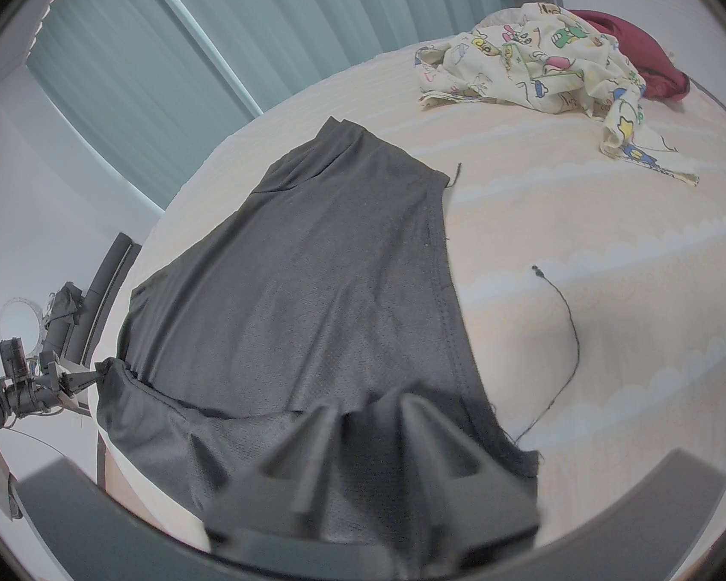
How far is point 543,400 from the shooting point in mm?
77

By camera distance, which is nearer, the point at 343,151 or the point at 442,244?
the point at 442,244

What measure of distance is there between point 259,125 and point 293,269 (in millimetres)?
908

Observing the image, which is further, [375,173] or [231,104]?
[231,104]

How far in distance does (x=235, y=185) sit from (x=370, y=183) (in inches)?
14.02

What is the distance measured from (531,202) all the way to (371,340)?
0.140 meters

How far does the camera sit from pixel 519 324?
9.7cm

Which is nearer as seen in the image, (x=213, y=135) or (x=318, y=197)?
(x=318, y=197)

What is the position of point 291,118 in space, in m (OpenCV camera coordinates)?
(-0.199, -0.477, 0.502)

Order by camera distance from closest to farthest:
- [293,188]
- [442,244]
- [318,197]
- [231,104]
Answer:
[442,244]
[318,197]
[293,188]
[231,104]

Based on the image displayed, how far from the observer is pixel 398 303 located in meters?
0.126

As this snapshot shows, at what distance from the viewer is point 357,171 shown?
191 millimetres

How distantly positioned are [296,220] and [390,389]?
0.169m

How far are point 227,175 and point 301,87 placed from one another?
1.074m

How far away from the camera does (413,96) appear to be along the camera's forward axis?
271 mm

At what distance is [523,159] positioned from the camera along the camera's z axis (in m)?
0.138

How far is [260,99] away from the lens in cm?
104.2

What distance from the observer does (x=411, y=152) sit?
0.194 m

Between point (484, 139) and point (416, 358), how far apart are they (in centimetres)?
20.2

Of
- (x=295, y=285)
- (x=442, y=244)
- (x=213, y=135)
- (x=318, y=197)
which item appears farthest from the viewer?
(x=213, y=135)

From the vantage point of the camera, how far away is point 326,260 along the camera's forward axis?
162mm

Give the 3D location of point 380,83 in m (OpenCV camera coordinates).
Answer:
(0.038, -0.467, 0.383)

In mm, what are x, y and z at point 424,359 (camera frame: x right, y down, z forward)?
(31, 35, 106)
